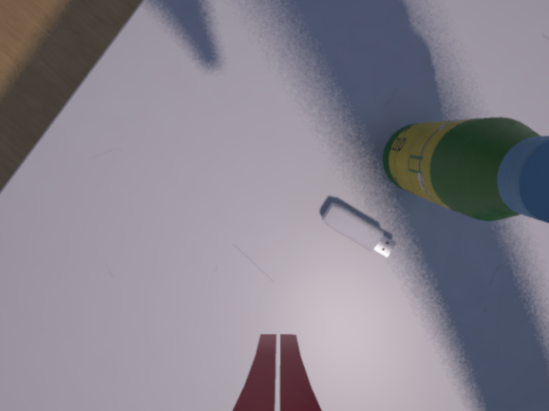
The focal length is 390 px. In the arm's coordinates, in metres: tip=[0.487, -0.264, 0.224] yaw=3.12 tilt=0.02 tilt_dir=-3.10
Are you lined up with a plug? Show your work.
Plug: at (357, 229)
Where the gripper would land: (275, 220)
Gap right in the image ≈ 0.056 m
Gap up in the image ≈ -0.004 m
Image right, in the arm's axes = (cos(yaw), sin(yaw)) = (cos(3.12), sin(3.12)) = (-1.000, 0.022)
Image up, in the arm's axes = (-sin(yaw), cos(yaw)) = (-0.022, -1.000)
Move = gap right · image right + gap up · image up = 0.056 · (-1.000, 0.022) + (-0.004) · (-0.022, -1.000) = (-0.056, 0.005) m
New position = tip + move = (0.487, -0.264) + (-0.056, 0.005) = (0.431, -0.259) m
Distance to move = √((-0.056)² + 0.005²) = 0.056 m
Lined up (within 0.02 m)? 0.056 ≥ 0.02, so no
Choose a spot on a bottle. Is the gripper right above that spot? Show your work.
Bottle: at (488, 169)
Where the gripper would land: (275, 220)
Gap right in the image ≈ 0.082 m
Gap up in the image ≈ 0.046 m
Image right, in the arm's axes = (cos(yaw), sin(yaw)) = (cos(3.12), sin(3.12)) = (-1.000, 0.022)
Image up, in the arm's axes = (-sin(yaw), cos(yaw)) = (-0.022, -1.000)
Move = gap right · image right + gap up · image up = 0.082 · (-1.000, 0.022) + 0.046 · (-0.022, -1.000) = (-0.083, -0.044) m
New position = tip + move = (0.487, -0.264) + (-0.083, -0.044) = (0.404, -0.308) m
Distance to move = √((-0.083)² + (-0.044)²) = 0.094 m
Lined up (within 0.02 m)? 0.094 ≥ 0.02, so no
